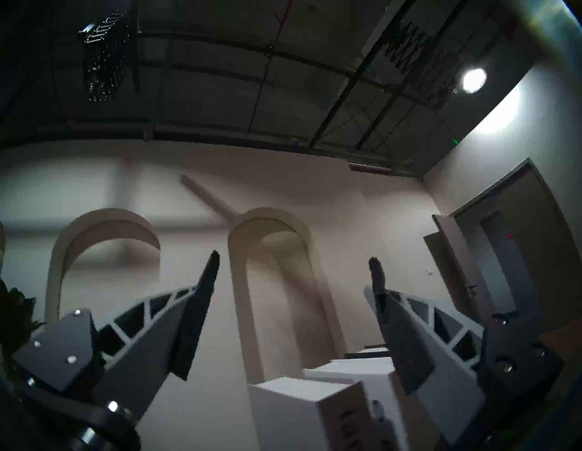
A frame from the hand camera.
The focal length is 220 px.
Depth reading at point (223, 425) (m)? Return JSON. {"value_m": 1.13}
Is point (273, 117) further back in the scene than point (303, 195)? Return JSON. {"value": true}
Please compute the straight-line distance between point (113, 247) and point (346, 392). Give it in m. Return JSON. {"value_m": 2.02}
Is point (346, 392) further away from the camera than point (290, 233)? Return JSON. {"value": false}
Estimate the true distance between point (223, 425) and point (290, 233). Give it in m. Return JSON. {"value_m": 1.62}
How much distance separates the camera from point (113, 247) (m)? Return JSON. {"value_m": 1.59}
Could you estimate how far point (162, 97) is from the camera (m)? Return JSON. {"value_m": 3.03}
